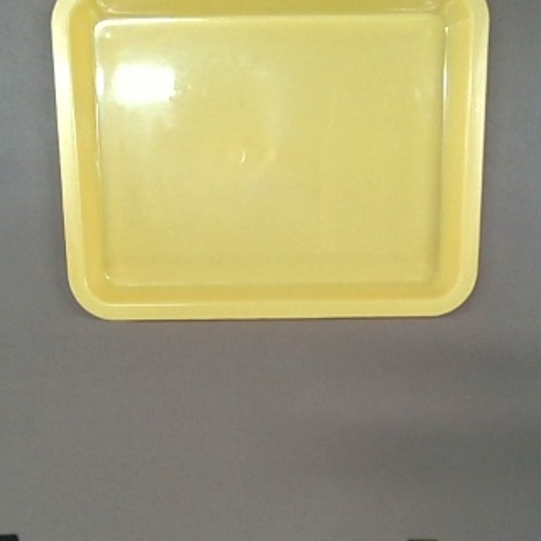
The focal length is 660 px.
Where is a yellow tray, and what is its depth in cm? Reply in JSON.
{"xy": [271, 134], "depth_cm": 54.0}
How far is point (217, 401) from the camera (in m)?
0.581
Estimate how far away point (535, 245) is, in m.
0.555
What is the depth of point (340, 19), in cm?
52.4
